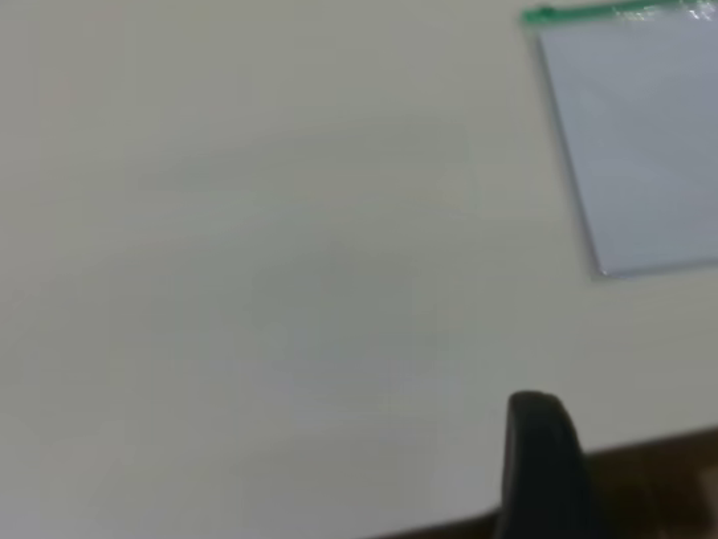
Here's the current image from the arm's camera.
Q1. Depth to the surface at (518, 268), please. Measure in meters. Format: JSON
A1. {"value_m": 0.561}

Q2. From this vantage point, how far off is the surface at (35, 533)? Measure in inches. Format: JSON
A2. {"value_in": 20.1}

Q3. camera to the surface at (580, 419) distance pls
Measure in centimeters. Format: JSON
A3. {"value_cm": 51.8}

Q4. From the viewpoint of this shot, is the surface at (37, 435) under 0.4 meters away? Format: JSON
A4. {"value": false}

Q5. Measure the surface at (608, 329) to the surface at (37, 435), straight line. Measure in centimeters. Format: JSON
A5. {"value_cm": 37.9}

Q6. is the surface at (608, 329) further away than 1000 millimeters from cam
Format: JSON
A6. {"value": false}

